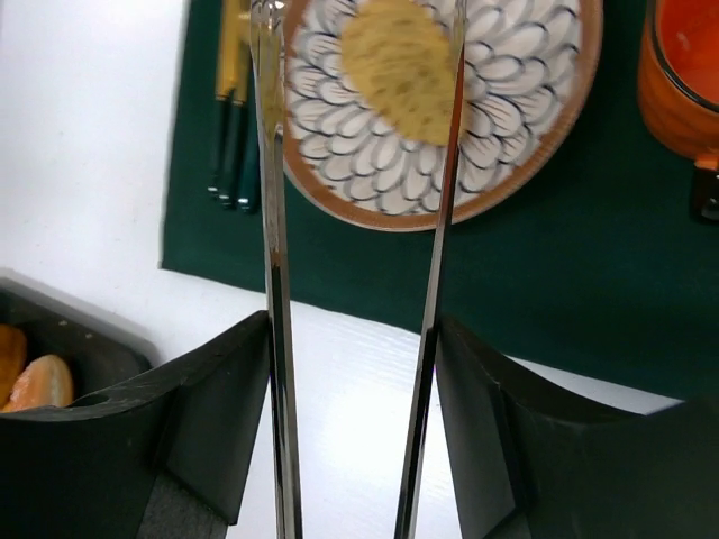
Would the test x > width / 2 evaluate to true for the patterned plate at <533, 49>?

yes

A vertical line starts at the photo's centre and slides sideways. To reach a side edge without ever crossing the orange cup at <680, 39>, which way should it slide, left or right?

left

